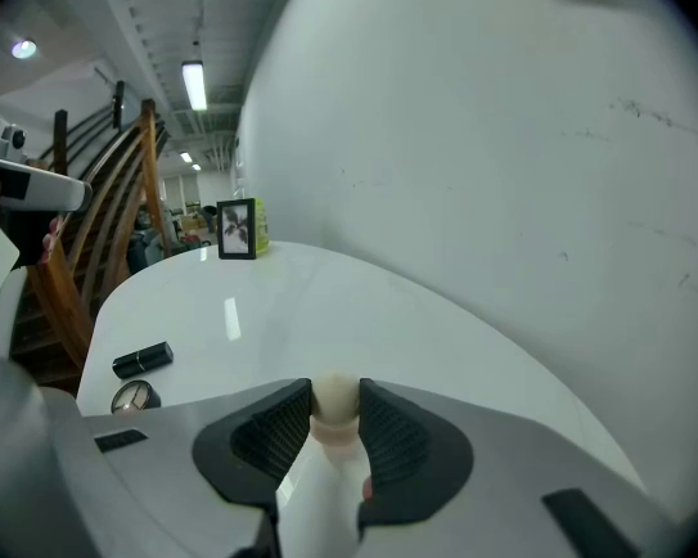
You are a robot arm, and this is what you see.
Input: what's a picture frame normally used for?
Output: displaying a photo or artwork
Input: How far are the point @ (334,400) and the point at (238,356) from each other, in inches? Leave out the unit.
Output: 6.0
Input: Could you check if the point @ (334,400) is closer to the camera than 8in?
Output: Yep.
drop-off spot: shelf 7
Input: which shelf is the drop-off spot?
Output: the drop-off spot is shelf 7.
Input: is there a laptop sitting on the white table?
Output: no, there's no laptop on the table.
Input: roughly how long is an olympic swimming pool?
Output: 50 metres
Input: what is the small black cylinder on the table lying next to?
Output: it's lying next to a small round compact-like thing.
